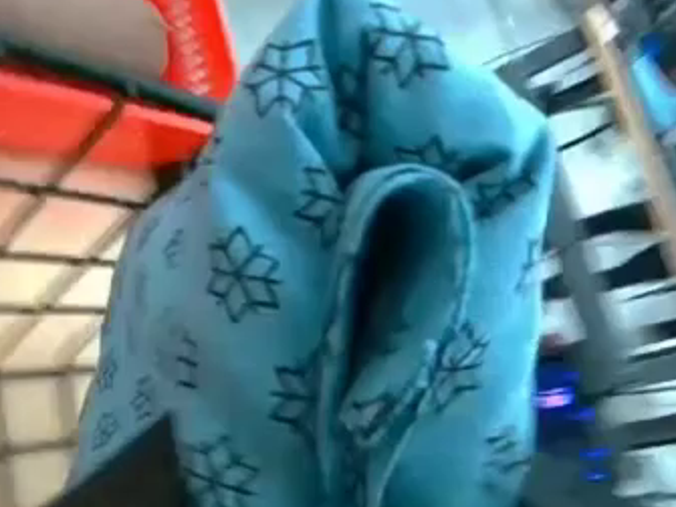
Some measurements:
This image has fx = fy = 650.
Lateral offset, tool tip to the brown bandage roll at column 63, row 13, in cm? Digits only. Positive means right.
Answer: -8.0
What is the projected distance from the fingertips to the brown bandage roll at column 63, row 13 along the approach direction, in cm? Digits only.
Answer: 17.7
Distance, please: fingertips to the blue patterned cloth at column 323, row 328. Report lengths in cm. Digits only.
Answer: 4.0
